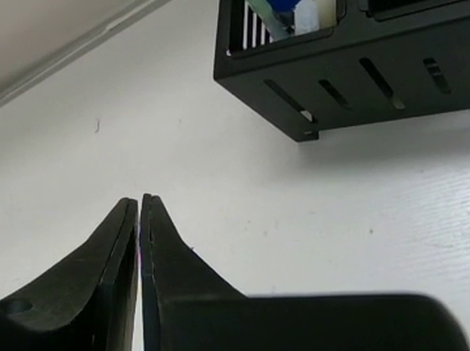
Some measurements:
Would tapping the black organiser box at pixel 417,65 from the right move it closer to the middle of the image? Yes.
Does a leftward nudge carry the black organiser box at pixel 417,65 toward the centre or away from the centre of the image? Toward the centre.
